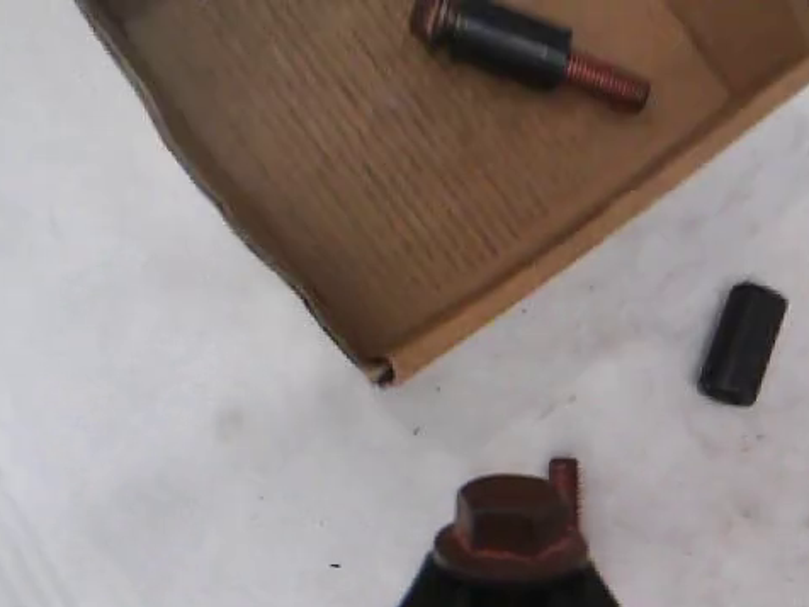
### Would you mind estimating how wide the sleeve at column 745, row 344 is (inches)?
About 0.7 in.

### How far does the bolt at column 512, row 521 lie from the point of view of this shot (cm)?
About 10.1 cm.

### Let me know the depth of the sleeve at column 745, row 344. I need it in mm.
About 250 mm.

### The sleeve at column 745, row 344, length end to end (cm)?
About 3.6 cm.

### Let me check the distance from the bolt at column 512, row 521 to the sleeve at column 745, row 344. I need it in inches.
About 6.6 in.

